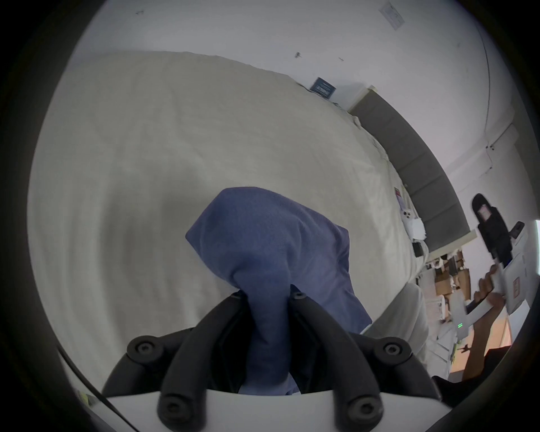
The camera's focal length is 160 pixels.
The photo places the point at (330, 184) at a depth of 33.4 cm.
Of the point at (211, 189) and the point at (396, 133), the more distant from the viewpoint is the point at (396, 133).
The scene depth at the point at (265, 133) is 29.7 cm.
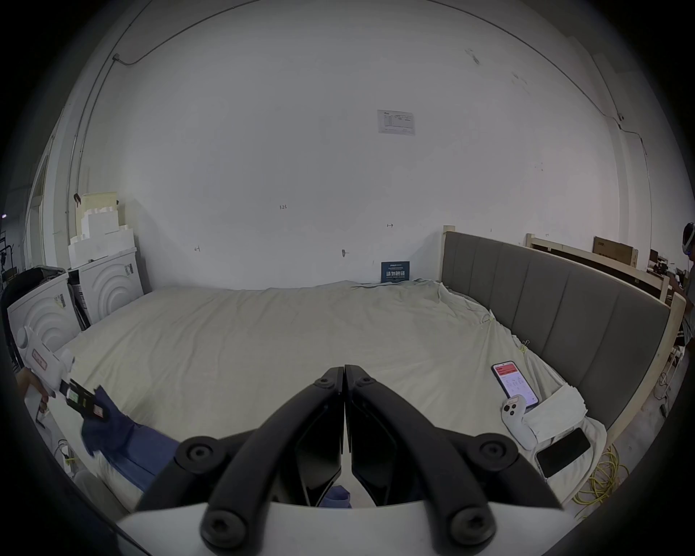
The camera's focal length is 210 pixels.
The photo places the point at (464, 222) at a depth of 114.2 cm.
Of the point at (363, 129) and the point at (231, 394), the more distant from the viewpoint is the point at (363, 129).
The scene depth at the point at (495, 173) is 104.3 cm.
